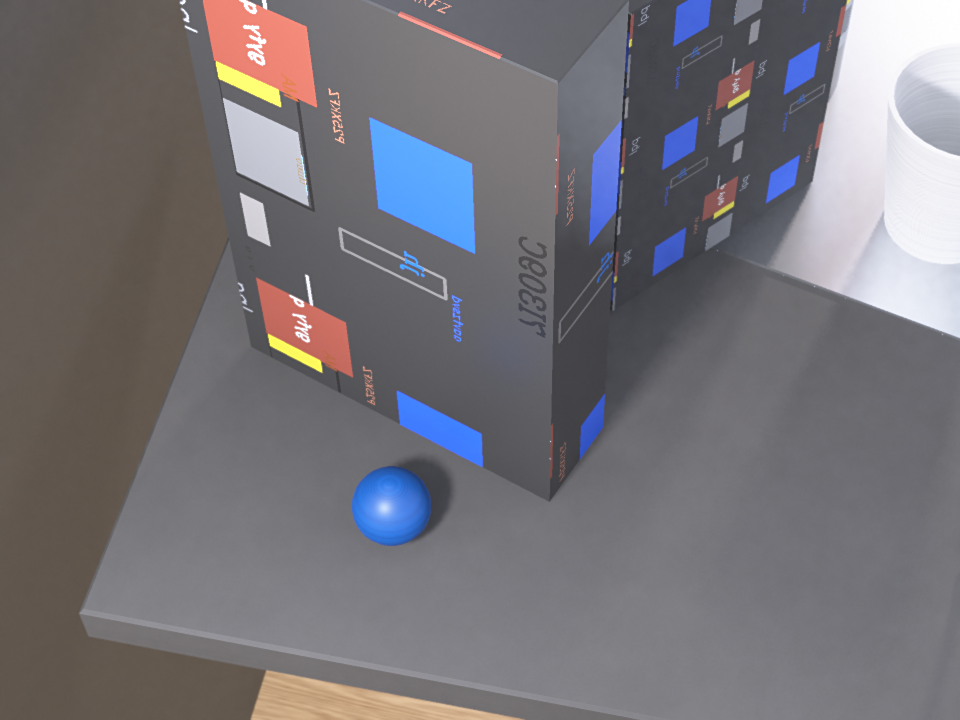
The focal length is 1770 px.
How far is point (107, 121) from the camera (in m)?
1.10
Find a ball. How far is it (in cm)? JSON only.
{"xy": [391, 506], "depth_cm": 86.6}
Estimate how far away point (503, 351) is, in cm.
82.8
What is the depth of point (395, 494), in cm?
86.7
